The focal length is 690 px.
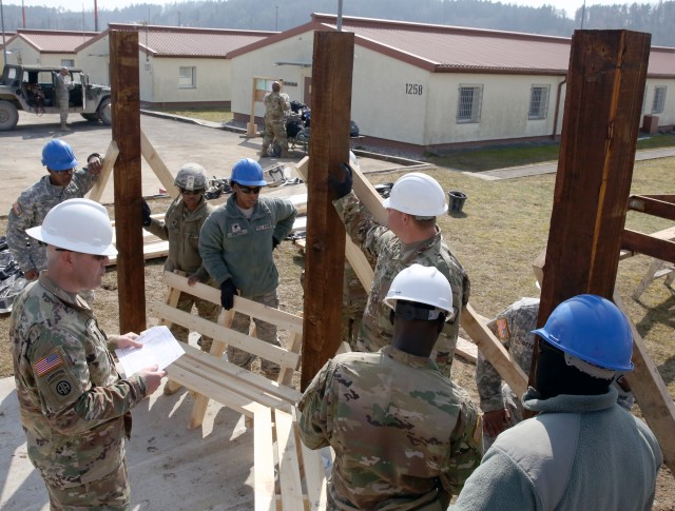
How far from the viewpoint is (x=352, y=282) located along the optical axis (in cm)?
514

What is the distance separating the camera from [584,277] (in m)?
2.49

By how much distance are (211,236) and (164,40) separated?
29978 mm

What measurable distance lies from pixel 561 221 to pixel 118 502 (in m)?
2.26

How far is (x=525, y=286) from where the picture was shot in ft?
28.3

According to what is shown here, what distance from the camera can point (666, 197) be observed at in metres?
4.21

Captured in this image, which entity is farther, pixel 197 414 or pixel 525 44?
pixel 525 44

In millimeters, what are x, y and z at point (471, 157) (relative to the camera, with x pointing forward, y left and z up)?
(19266, -3778, 2756)

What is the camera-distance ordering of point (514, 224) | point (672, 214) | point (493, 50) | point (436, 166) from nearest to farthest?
point (672, 214), point (514, 224), point (436, 166), point (493, 50)

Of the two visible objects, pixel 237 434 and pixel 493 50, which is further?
pixel 493 50

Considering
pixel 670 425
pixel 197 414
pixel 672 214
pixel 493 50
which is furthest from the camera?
pixel 493 50

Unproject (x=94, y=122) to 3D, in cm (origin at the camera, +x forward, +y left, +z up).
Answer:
(2400, 851, 465)

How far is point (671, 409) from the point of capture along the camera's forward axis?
2.79 meters

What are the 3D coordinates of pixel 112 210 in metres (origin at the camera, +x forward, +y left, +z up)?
(11.18, 3.67, 0.74)

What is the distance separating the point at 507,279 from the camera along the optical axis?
8.85 metres

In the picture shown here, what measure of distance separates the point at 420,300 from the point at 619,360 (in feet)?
2.10

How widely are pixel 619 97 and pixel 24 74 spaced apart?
22079 mm

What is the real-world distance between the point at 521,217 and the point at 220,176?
6550 mm

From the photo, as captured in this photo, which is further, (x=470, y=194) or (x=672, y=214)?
(x=470, y=194)

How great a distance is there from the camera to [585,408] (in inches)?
71.8

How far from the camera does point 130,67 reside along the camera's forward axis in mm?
4855

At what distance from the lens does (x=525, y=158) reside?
19.4 metres

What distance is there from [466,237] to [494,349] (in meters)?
7.33
